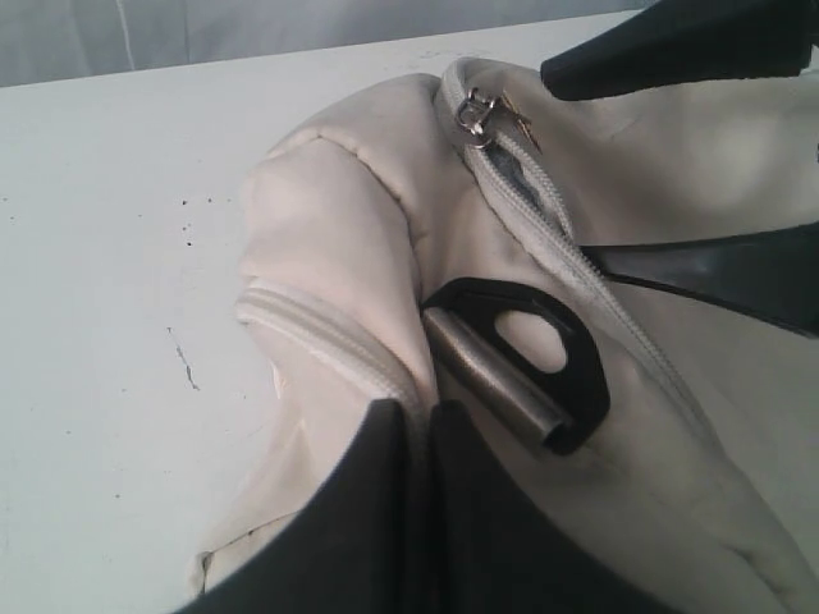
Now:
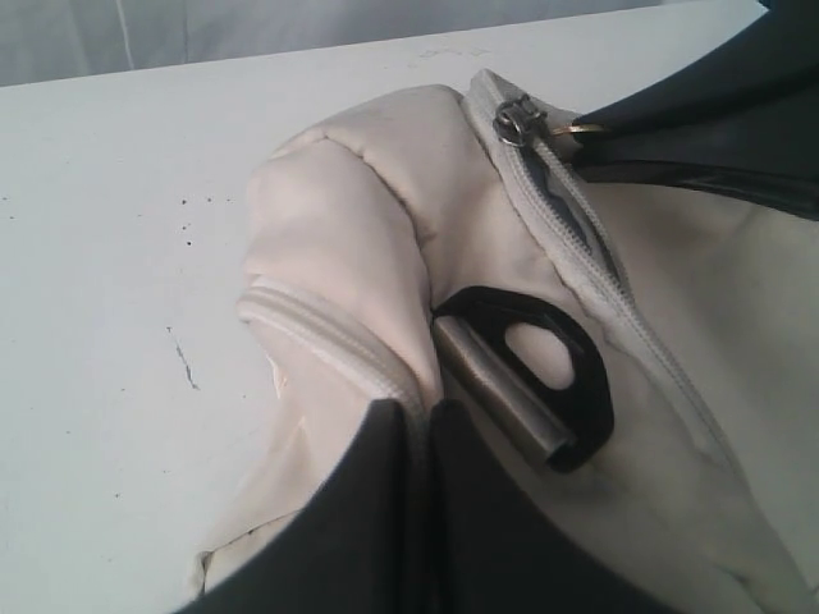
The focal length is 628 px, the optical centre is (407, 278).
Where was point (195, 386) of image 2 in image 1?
[195, 387]
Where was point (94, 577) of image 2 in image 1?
[93, 578]
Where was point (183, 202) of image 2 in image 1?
[184, 203]
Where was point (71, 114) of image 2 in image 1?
[72, 115]
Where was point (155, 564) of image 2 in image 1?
[154, 566]
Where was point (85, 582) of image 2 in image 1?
[84, 584]
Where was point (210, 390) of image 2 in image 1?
[210, 391]
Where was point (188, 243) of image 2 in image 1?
[189, 244]
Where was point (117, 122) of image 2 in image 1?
[118, 122]
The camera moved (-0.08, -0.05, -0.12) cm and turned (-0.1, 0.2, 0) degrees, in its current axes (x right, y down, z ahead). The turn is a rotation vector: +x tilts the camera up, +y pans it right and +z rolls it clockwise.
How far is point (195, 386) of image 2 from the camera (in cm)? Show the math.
In image 1: (195, 387)
Lens distortion: small
Without the rotation = (195, 387) rotated by (0.1, -0.2, 0) degrees = (193, 386)
Shift in x = 193 - 195 = -2 px, too small to triangulate
Estimated depth: about 31.5 cm
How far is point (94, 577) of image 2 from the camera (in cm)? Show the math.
In image 1: (93, 578)
Lens distortion: small
Without the rotation = (93, 578) rotated by (0.1, -0.2, 0) degrees = (91, 577)
Shift in x = 91 - 94 = -3 px, too small to triangulate
Estimated depth: about 25.7 cm
